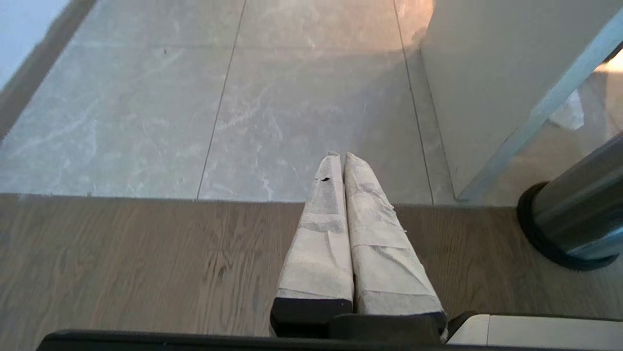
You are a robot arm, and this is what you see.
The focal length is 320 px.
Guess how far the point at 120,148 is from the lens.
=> approximately 89 centimeters
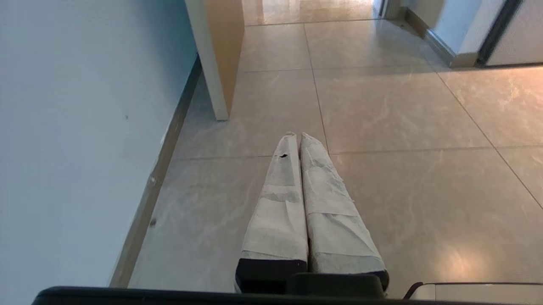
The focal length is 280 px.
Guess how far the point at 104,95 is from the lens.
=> approximately 70 centimeters
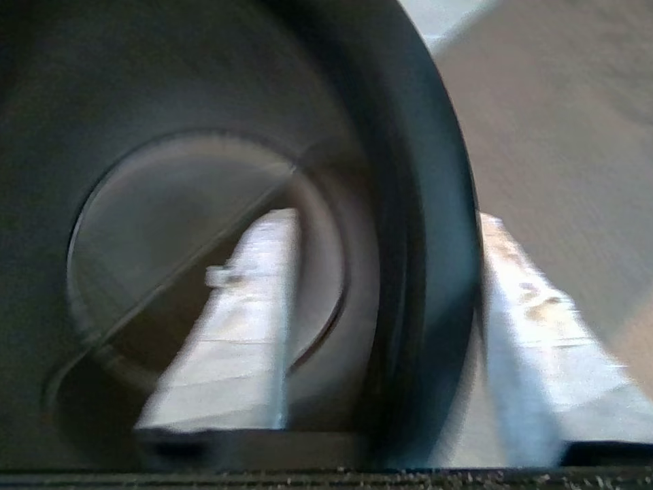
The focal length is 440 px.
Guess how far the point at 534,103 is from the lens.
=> approximately 52 centimeters
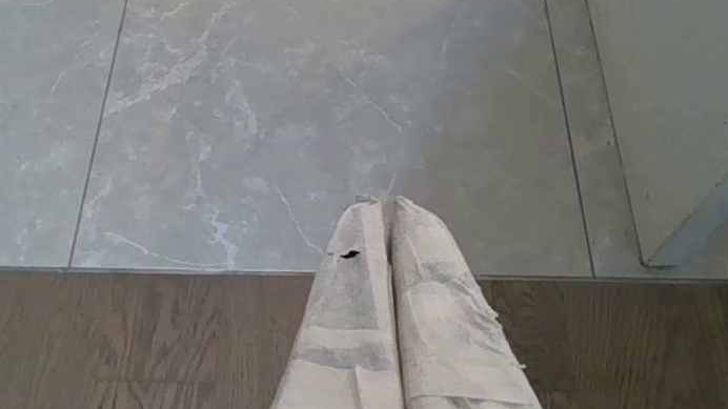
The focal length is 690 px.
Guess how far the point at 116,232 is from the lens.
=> approximately 80 centimeters
